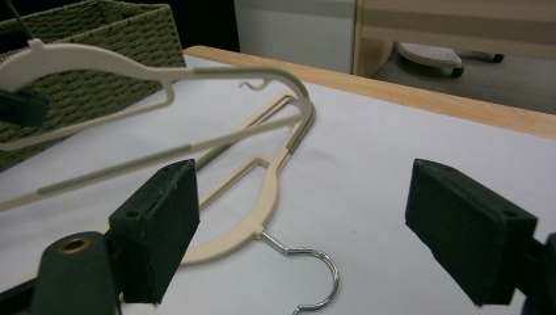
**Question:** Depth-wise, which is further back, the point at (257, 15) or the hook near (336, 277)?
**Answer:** The point at (257, 15).

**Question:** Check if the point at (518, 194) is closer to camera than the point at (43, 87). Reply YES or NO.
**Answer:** YES.

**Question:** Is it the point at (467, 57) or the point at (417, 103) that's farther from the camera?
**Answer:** The point at (467, 57).

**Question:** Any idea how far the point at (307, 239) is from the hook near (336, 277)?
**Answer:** 41 mm.

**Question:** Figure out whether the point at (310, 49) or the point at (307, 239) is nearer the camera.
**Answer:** The point at (307, 239).

